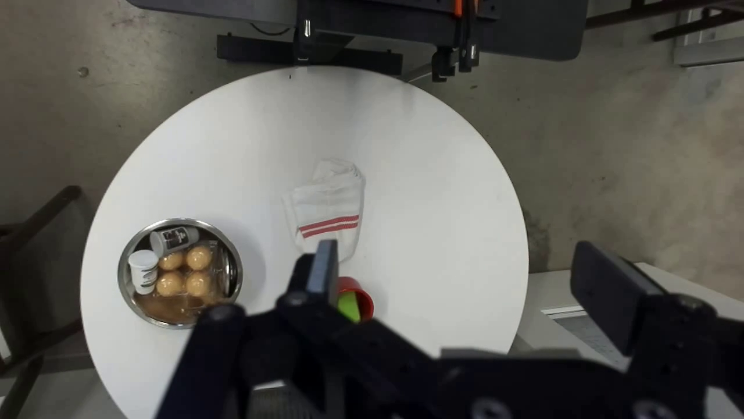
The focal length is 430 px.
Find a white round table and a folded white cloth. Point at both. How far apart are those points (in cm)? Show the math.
White round table: pixel (435, 203), depth ≈ 89.9 cm
Folded white cloth: pixel (328, 203), depth ≈ 85.2 cm
Difference across the image ≈ 22.1 cm
Depth difference = 89.9 - 85.2 = 4.7 cm
Total distance = sqrt(difference across the image^2 + depth difference^2) = sqrt(22.1^2 + 4.7^2) = 22.6 cm
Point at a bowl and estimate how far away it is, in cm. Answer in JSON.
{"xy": [235, 262], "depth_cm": 76.6}
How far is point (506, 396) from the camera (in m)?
0.079
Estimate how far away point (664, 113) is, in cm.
181.8
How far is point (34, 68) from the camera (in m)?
1.297
